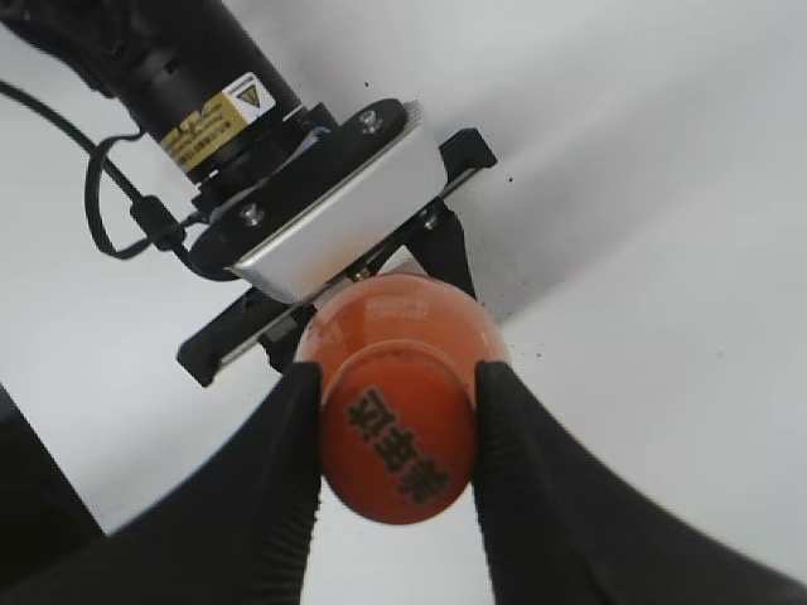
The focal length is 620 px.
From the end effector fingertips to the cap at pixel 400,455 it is 0.7 in.
